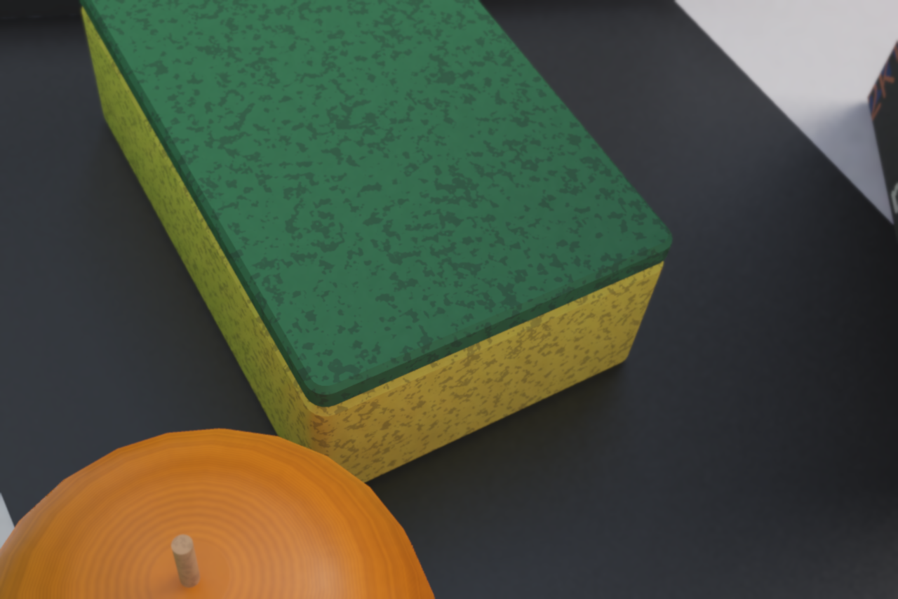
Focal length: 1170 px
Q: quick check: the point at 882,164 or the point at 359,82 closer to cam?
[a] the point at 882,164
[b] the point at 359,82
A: b
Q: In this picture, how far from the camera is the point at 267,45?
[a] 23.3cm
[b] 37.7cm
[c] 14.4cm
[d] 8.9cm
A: a
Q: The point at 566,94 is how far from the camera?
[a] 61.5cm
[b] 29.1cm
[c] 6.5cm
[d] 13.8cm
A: b
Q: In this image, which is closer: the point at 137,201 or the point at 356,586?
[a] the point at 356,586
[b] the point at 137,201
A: a
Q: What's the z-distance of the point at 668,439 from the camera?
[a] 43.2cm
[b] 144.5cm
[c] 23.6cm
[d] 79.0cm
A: c
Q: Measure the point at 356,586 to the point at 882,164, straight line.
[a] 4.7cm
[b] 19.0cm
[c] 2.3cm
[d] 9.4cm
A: b
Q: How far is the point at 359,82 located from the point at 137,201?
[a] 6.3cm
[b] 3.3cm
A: a
